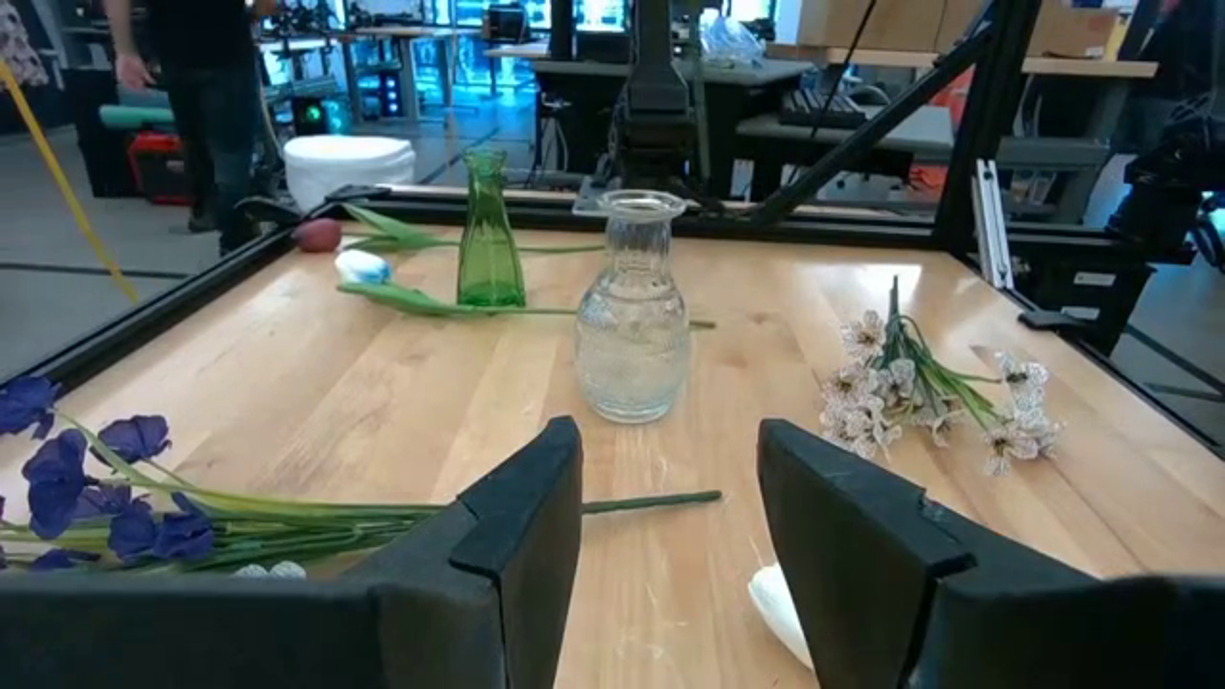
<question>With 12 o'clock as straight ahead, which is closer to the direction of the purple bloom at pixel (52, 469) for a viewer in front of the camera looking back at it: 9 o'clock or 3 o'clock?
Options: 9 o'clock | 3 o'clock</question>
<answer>3 o'clock</answer>
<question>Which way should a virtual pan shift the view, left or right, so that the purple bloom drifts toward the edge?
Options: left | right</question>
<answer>right</answer>
